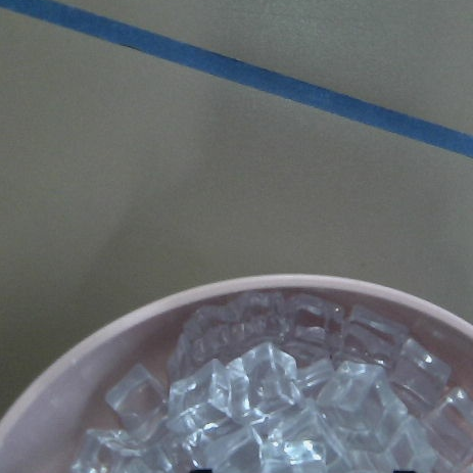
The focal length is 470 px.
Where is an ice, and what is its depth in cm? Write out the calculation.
Pixel: (420, 376)
Edge pixels: (395, 363), (440, 396)
Apparent span = sqrt((440 - 395)^2 + (396 - 363)^2) = 56 px
Physical span ≈ 2.2 cm
Depth = focal length * physical span / apparent span = 470 * 2.2 / 56 = 18.5 cm
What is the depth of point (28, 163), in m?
0.221
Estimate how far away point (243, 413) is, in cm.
17.7
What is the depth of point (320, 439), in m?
0.173
